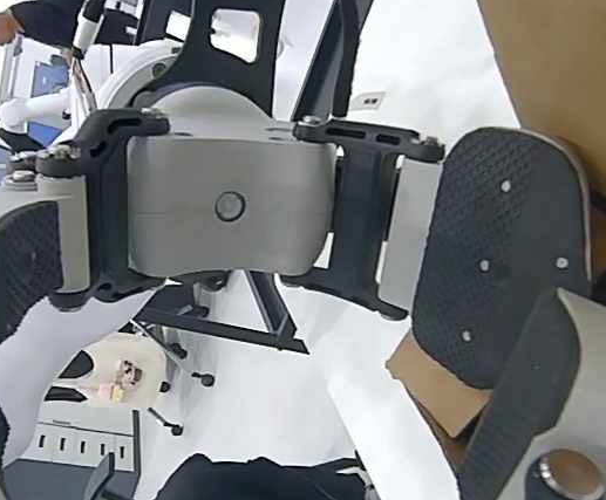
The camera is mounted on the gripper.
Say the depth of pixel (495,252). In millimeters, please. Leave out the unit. 131
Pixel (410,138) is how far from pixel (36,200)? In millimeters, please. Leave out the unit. 92
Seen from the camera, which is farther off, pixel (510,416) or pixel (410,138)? pixel (410,138)
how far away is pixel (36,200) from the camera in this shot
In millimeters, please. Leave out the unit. 113
